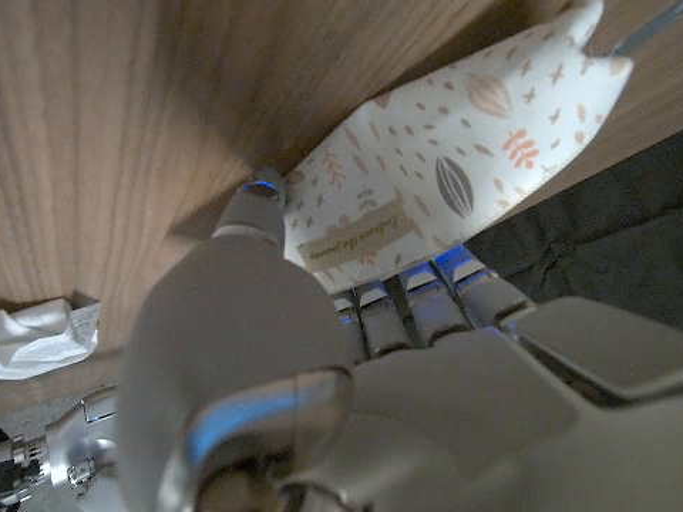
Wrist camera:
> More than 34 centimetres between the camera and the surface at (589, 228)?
Yes
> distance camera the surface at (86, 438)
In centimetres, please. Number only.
34.7
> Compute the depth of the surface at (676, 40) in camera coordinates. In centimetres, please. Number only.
18.5
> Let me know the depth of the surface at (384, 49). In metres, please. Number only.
0.115
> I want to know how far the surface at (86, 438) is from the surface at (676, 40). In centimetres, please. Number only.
59.4
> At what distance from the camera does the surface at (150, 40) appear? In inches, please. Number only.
3.2
